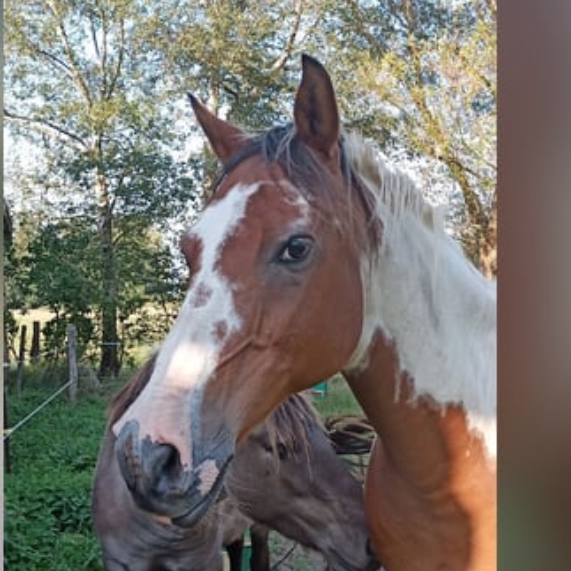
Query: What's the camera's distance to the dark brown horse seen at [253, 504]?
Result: Around 8.4ft.
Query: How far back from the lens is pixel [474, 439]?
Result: The camera is 5.0ft from pixel [474, 439].
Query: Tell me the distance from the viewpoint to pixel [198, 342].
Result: Roughly 4.5ft from the viewpoint.
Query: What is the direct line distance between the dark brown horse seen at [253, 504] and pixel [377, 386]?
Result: Straight line: 3.8ft.
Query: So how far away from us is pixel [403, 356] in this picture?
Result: Its depth is about 5.0ft.
